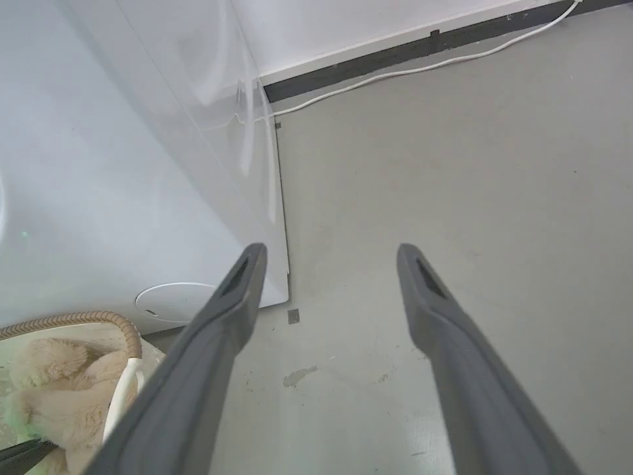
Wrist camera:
how far away is the washing machine near (68,165) from the camera in this shot
[inches]
=> 8.6
Tell me if pixel (620,86) is beyond 14 inches from the camera.
=> yes
Check whether the distance from the camera to pixel (369,291) exceeds 40 inches.
=> no
Say the depth of pixel (470,172). [inches]
=> 20.6
What is the depth value of pixel (628,63) in inches?
=> 22.4
How far off is pixel (628,63) from the washing machine near (68,165) in inches?
=> 34.8
In this picture, how far from the camera is pixel (240,376) in inches?
=> 16.9
Under 35 inches from the camera, pixel (622,159)?
=> yes
